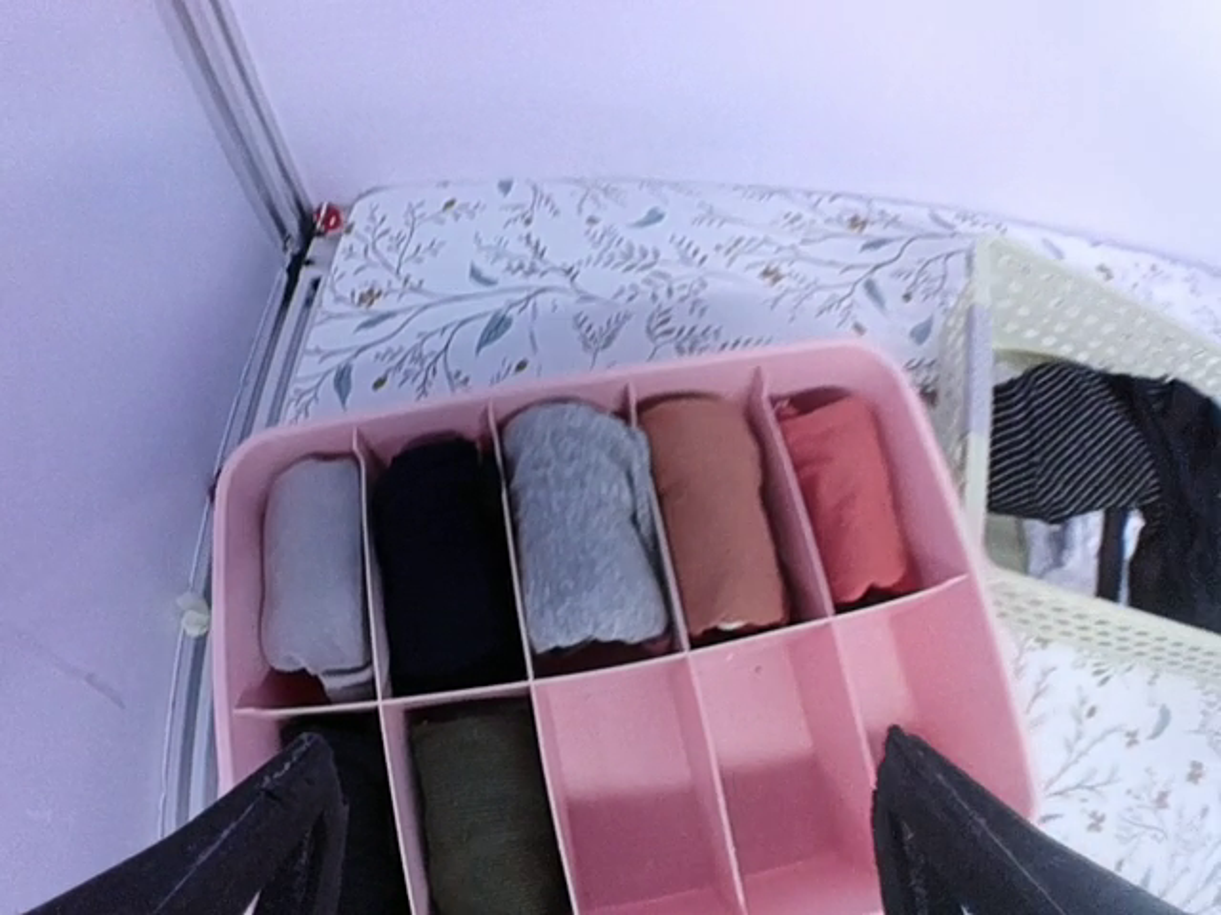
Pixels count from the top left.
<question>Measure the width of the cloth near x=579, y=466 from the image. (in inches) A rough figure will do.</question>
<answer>2 inches</answer>
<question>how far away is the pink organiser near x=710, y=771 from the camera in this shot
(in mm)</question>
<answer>228 millimetres</answer>
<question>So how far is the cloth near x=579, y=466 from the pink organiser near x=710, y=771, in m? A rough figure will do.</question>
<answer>0.13 metres</answer>
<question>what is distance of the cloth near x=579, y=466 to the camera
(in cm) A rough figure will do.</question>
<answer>26 centimetres</answer>
